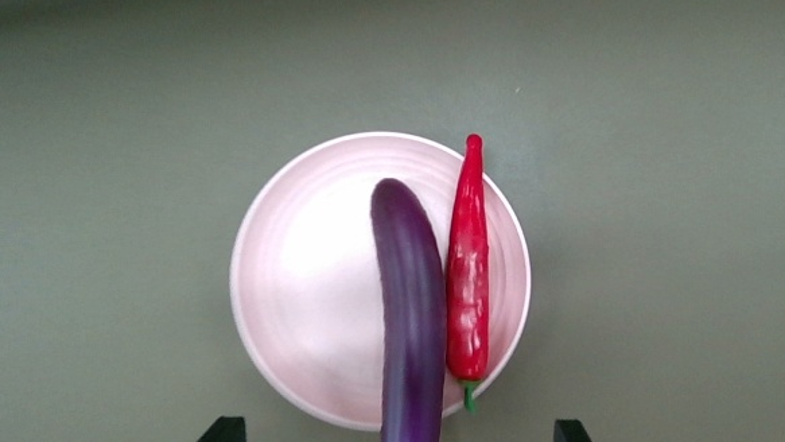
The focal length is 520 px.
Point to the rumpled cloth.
I can't see the rumpled cloth here.
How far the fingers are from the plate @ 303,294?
About 218 mm.
